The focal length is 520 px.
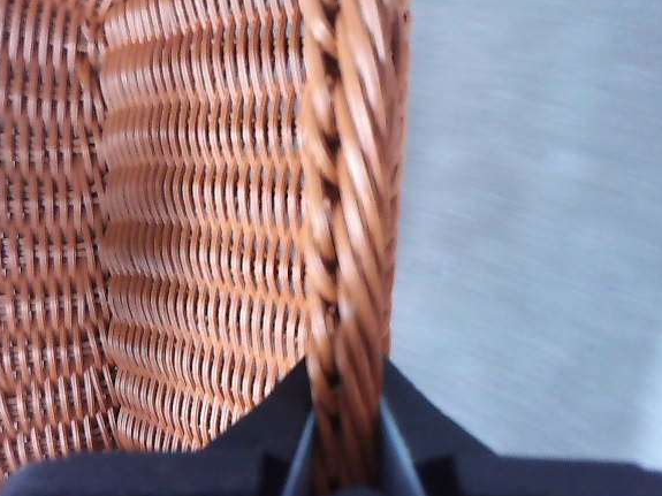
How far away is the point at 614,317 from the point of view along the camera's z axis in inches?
8.76

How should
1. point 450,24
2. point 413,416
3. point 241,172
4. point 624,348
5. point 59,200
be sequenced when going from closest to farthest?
point 413,416, point 241,172, point 624,348, point 59,200, point 450,24

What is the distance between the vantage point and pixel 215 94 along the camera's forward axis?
20.0 centimetres

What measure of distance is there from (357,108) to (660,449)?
0.206m

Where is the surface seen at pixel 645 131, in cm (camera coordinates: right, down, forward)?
(13.9, -5.1, 22.5)

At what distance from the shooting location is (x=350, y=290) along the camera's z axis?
96mm

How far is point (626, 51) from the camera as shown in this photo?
233mm

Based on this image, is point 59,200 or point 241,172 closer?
point 241,172

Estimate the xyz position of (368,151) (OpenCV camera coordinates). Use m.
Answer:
(0.007, -0.017, 0.093)

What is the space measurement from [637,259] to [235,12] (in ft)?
0.632

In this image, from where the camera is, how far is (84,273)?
0.837ft

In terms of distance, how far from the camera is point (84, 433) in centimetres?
25.8

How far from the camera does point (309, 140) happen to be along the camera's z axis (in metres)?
0.098

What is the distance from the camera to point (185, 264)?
0.708ft

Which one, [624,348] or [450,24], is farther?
[450,24]

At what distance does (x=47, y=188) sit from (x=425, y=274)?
0.184 m

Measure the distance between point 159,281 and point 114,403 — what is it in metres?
0.076

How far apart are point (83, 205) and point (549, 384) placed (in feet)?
0.764

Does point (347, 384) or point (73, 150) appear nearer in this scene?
point (347, 384)

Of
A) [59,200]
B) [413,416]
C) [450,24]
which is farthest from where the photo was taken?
[450,24]

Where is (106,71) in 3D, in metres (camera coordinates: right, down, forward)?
(-0.102, -0.080, 0.243)

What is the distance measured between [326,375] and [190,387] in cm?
13.9

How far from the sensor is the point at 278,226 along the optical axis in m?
0.185
